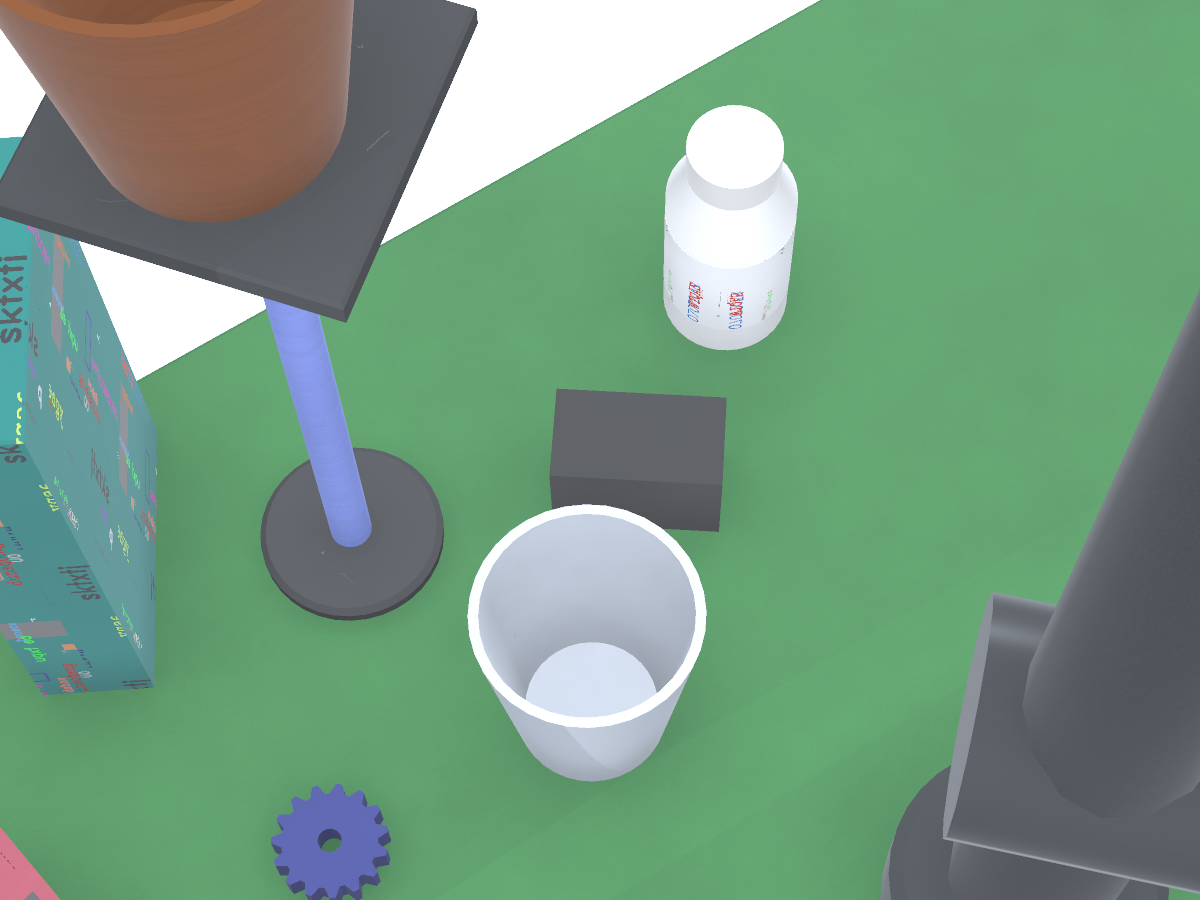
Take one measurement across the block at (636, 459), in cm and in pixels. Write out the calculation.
Physical size ≈ 5.4 cm
Opposite edges: (551, 455), (723, 464)
Size in the image = sqrt((723 - 551)^2 + (464 - 455)^2) = 172 px
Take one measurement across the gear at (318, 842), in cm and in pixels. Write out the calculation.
Physical size ≈ 3.6 cm
Opposite edges: (271, 842), (388, 842)
Size in the image = 388 - 271 = 117 px
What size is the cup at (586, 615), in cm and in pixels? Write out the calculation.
Physical size ≈ 8.0 cm
Opposite edges: (527, 746), (633, 513)
Size in the image = sqrt((633 - 527)^2 + (746 - 513)^2) = 256 px
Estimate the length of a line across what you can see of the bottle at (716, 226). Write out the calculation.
Physical size ≈ 4.1 cm
Opposite edges: (665, 225), (794, 229)
Size in the image = sqrt((794 - 665)^2 + (229 - 225)^2) = 129 px
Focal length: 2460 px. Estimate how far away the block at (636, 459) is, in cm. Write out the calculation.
Depth = focal length * physical size / size in the image = 2460 * 5.4 / 172 = 77.2 cm
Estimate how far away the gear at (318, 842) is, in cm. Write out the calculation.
Depth = focal length * physical size / size in the image = 2460 * 3.6 / 117 = 75.7 cm
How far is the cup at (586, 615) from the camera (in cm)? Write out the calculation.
Depth = focal length * physical size / size in the image = 2460 * 8.0 / 256 = 76.9 cm
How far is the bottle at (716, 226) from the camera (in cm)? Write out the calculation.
Depth = focal length * physical size / size in the image = 2460 * 4.1 / 129 = 78.2 cm
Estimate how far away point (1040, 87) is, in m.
0.873
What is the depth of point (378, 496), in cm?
80.0
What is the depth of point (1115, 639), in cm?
48.7
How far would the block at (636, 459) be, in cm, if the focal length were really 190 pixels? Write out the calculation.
Depth = focal length * physical size / size in the image = 190 * 5.4 / 172 = 6.0 cm
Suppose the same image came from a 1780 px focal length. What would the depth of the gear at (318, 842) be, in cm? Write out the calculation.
Depth = focal length * physical size / size in the image = 1780 * 3.6 / 117 = 54.8 cm
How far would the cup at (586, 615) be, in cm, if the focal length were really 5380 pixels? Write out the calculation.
Depth = focal length * physical size / size in the image = 5380 * 8.0 / 256 = 168.1 cm
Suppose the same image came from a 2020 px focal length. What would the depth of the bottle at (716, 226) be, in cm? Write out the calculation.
Depth = focal length * physical size / size in the image = 2020 * 4.1 / 129 = 64.2 cm
